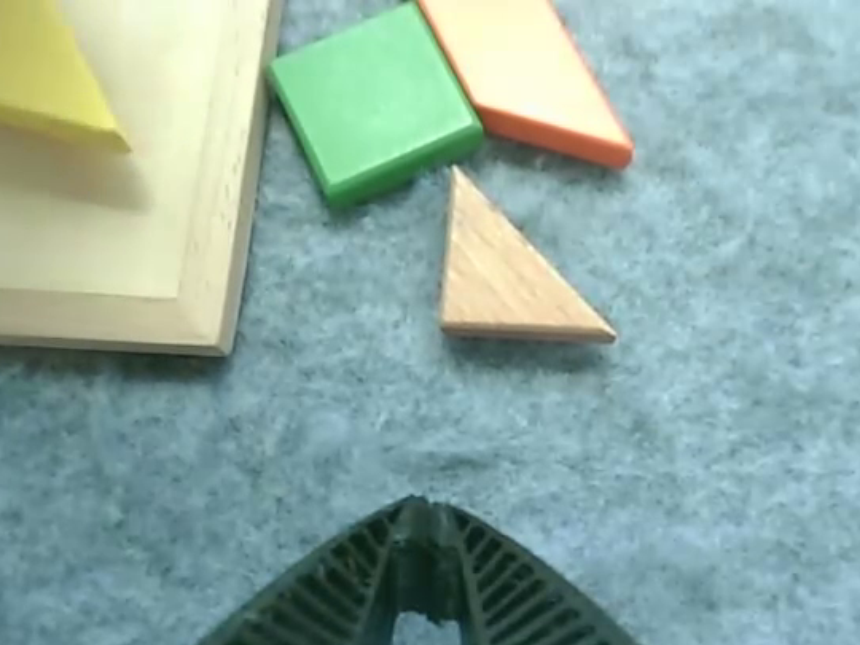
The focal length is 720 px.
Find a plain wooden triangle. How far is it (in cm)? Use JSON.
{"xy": [496, 271], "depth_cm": 14.4}
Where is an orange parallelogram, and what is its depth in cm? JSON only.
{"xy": [521, 72], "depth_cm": 15.4}
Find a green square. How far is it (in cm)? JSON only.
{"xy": [375, 99], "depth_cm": 15.3}
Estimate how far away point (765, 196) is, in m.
0.157
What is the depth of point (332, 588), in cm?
10.0
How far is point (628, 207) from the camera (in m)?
0.157
